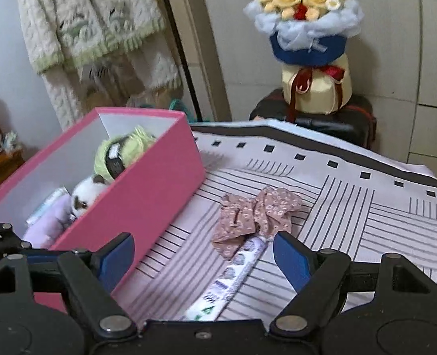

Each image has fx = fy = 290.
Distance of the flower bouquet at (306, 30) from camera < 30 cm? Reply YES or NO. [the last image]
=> NO
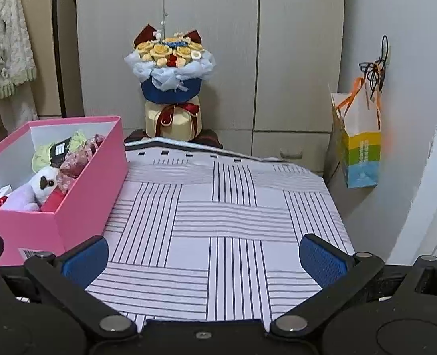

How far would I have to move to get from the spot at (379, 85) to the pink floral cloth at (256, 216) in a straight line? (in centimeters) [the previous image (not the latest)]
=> Measured point to point, the spot at (379, 85) and the pink floral cloth at (256, 216) are 73.7 cm apart.
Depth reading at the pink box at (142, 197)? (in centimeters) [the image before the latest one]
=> Looking through the camera, the pink box at (142, 197) is about 32.8 cm away.
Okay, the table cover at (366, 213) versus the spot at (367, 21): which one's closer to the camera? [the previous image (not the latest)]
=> Looking at the table cover at (366, 213) and the spot at (367, 21), the camera sits closer to the table cover at (366, 213).
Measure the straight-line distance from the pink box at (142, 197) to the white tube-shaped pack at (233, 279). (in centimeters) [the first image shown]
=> The direct distance between the pink box at (142, 197) and the white tube-shaped pack at (233, 279) works out to 13.4 cm.
